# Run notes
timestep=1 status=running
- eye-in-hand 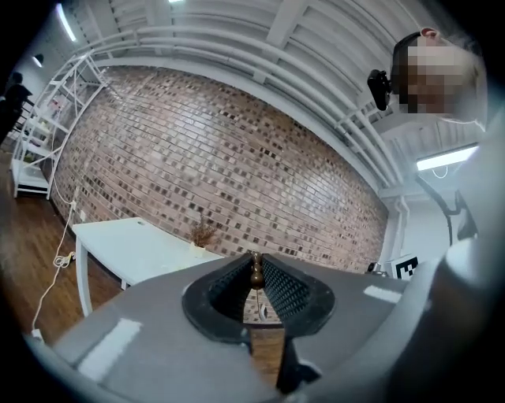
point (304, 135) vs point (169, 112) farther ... Point (304, 135)
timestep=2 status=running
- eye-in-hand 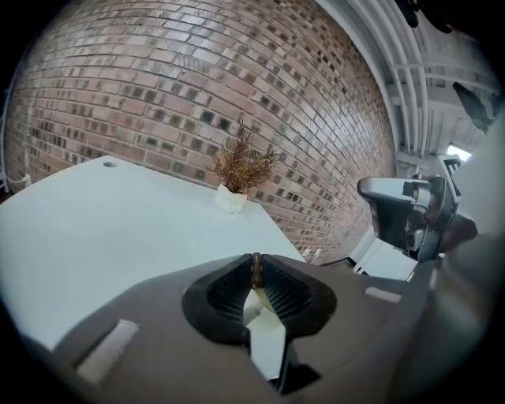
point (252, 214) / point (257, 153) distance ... 29.0 cm
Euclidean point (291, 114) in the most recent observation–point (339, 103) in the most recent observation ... 43.8 cm
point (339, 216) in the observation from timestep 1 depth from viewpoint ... 130.0 cm
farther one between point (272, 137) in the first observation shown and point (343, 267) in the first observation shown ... Point (343, 267) in the first observation shown
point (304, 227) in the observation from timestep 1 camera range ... 114.1 cm
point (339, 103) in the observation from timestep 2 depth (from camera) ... 56.1 cm
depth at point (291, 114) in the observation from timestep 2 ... 51.5 cm
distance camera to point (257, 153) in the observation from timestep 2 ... 55.2 cm
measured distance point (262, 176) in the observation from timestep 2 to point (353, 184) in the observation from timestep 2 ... 115.0 cm
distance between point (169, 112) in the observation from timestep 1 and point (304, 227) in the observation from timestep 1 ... 178.0 cm
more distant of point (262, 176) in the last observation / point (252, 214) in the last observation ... Point (252, 214) in the last observation
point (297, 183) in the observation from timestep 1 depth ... 115.5 cm
